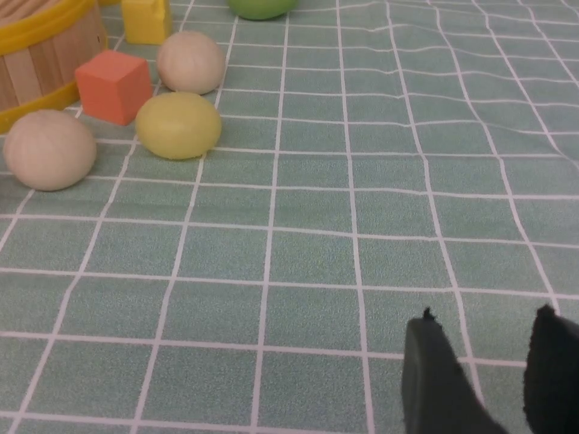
front-most of point [215, 61], point [523, 39]	Point [215, 61].
3D dist point [45, 411] to point [442, 403]	19 cm.
distance from camera to point [472, 67]	44 cm.
